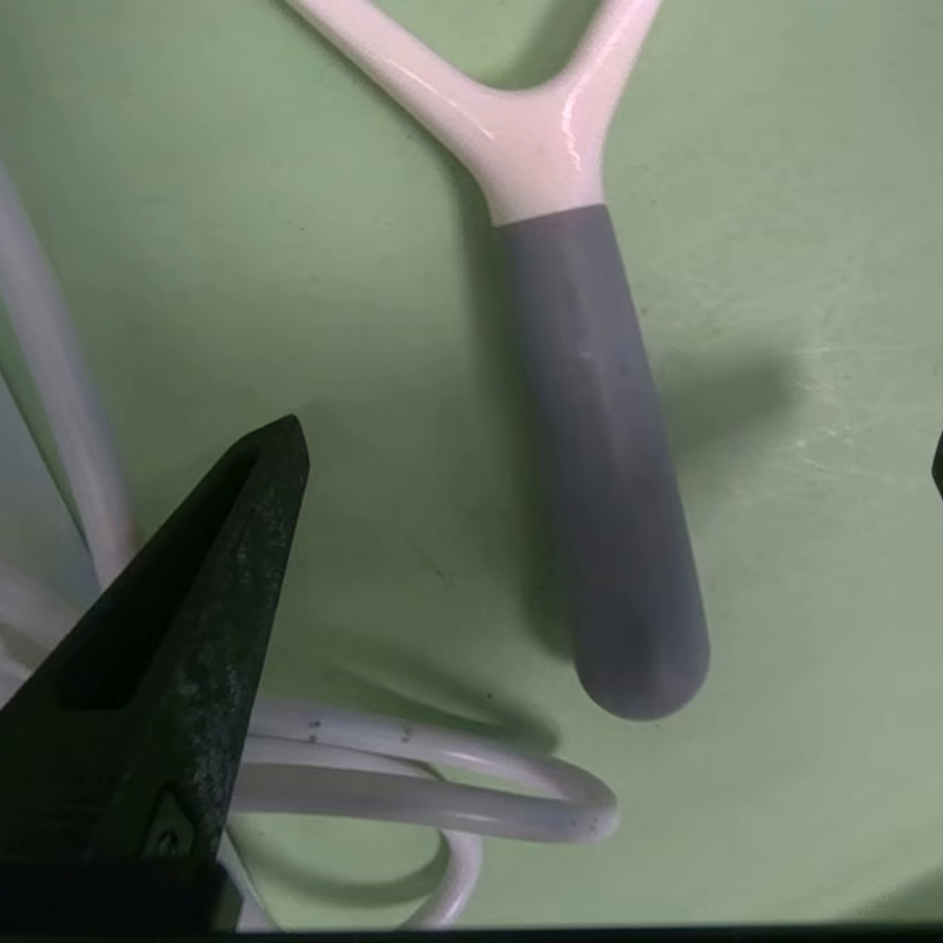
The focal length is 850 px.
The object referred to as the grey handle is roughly 83 millimetres long.
